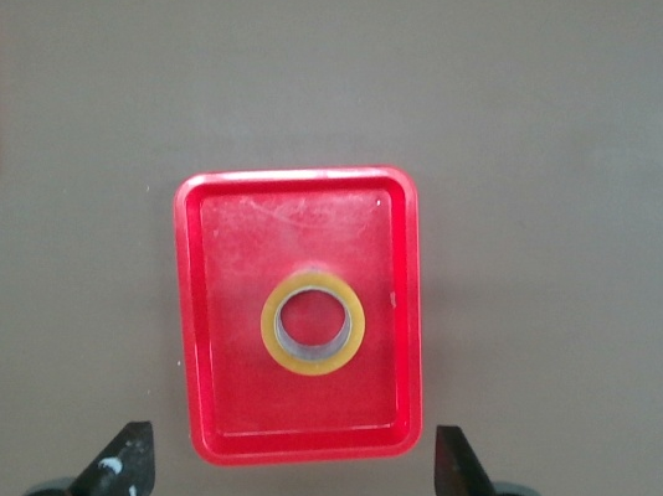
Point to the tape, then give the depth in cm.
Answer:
[312,362], 51.6 cm

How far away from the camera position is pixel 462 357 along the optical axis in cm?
57.5

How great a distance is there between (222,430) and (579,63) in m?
0.599

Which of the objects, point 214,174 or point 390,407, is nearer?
point 214,174

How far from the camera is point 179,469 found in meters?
0.571

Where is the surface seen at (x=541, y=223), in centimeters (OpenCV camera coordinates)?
(24.9, -2.8, 56.7)

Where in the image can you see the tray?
(229, 422)

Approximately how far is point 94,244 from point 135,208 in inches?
2.50

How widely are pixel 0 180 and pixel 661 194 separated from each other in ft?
2.519

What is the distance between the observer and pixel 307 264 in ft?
1.835

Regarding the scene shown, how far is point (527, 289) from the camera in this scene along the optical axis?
1.877 feet

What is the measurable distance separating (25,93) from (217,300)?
0.314 m

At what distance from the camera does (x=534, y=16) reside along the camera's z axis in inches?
21.69

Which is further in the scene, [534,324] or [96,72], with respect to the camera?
[534,324]

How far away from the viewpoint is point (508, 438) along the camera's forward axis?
1.916 feet

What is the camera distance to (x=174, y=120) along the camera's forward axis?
543 millimetres

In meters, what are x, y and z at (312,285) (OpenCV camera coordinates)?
(-0.020, 0.041, 0.511)

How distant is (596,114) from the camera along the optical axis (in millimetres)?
561
